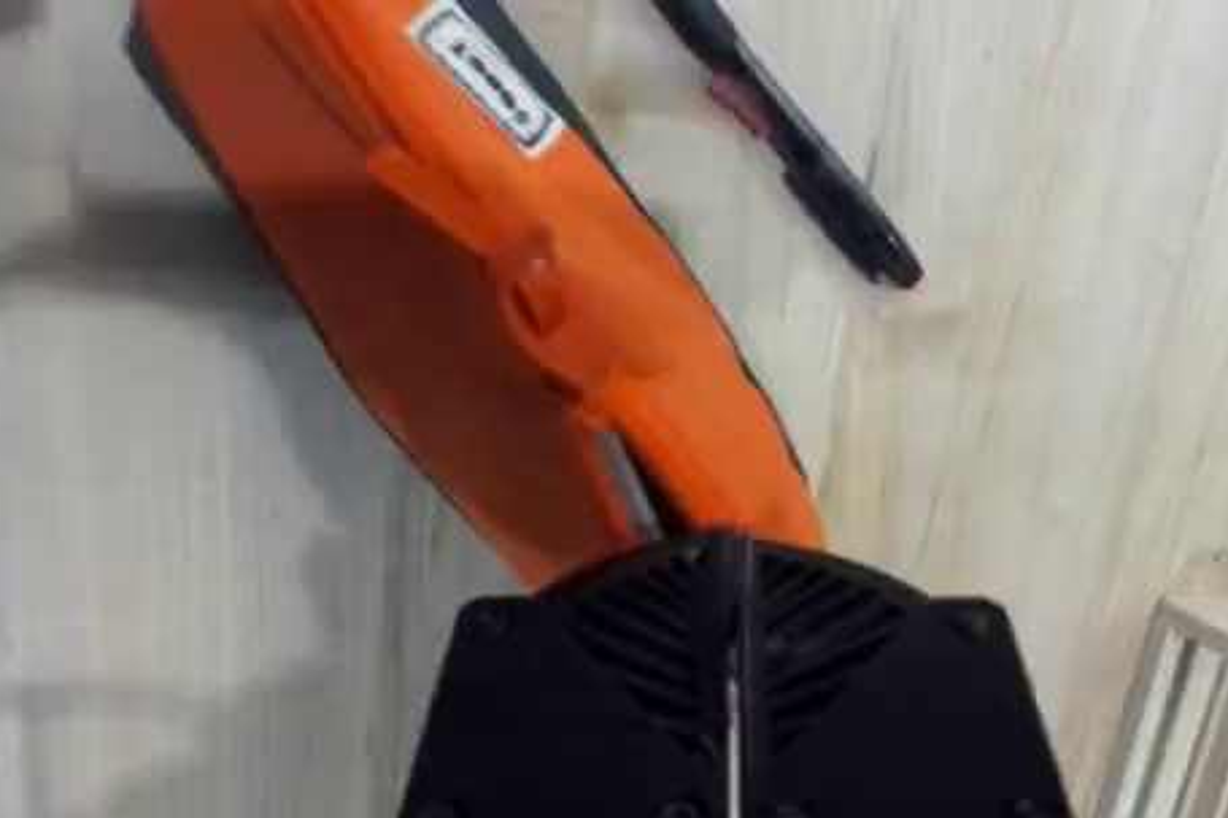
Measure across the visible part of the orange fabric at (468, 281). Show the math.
Physical size ≈ 7.6 cm
Edge pixels: (349, 377), (606, 171)
Size in pixels = √((606 - 349)² + (377 - 171)²) = 329 px
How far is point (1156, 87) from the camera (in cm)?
33.4
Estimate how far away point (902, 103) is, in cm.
30.2
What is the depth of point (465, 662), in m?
0.16
